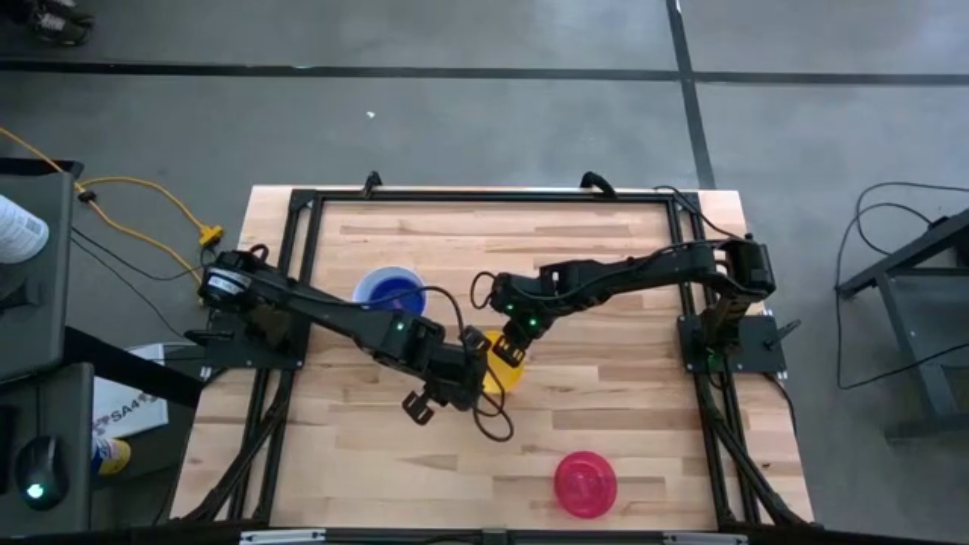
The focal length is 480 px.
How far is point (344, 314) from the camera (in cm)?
65.2
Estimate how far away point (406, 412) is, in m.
0.79
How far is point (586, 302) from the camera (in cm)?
74.6
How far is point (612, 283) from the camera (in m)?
0.73
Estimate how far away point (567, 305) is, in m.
0.75
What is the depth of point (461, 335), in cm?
82.3
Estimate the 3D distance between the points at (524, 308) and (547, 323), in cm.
7.4
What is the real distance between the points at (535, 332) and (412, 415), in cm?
25.9
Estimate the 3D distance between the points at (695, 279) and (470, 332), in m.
0.36
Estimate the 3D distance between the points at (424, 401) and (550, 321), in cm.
25.3
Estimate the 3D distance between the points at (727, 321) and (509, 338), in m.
0.39
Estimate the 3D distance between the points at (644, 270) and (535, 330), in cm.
24.0
